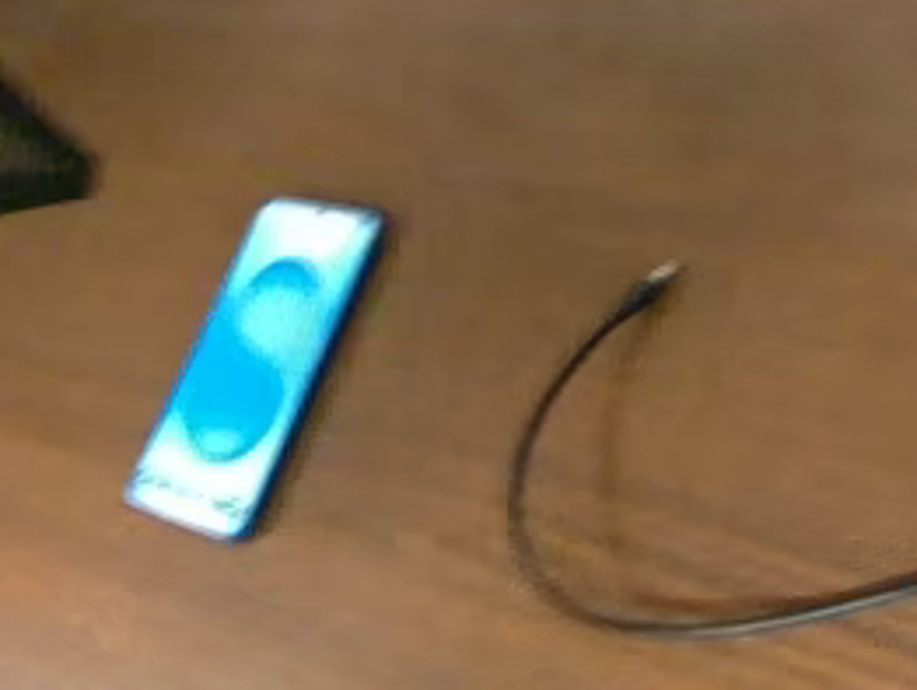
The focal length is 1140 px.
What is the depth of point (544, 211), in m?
0.49
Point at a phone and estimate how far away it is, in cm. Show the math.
Pixel: (222, 436)
Edge pixels: (183, 525), (324, 204)
Size in the image = √((324 − 183)² + (525 − 204)²) = 351 px
True size ≈ 15.9 cm
Distance from the camera = focal length × true size / size in the image = 1140 × 15.9 / 351 = 51.6 cm
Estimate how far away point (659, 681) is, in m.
0.39
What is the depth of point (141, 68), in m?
0.65
